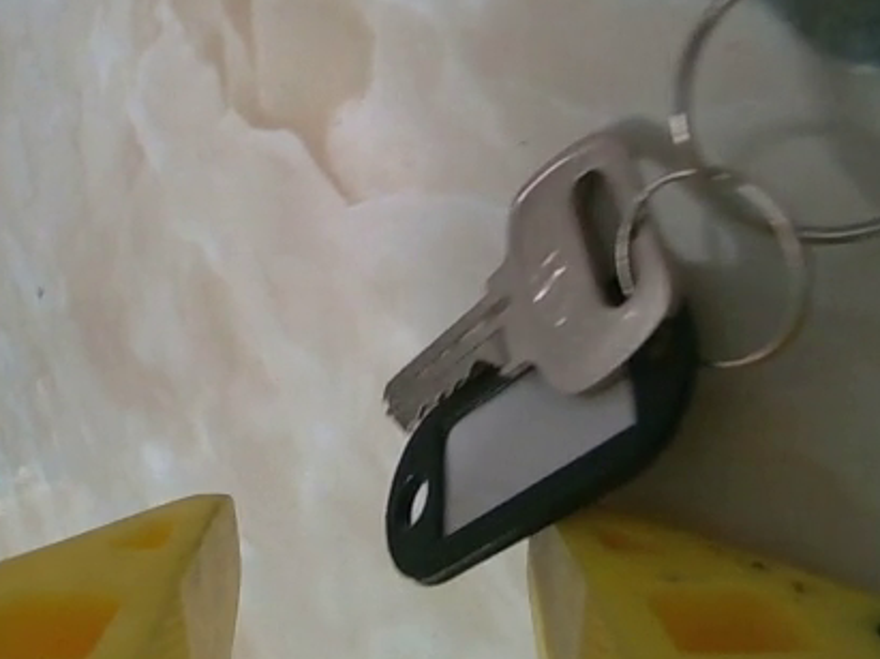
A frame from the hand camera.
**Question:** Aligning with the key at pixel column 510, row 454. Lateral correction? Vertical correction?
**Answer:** 1.2 cm right; 1.4 cm up.

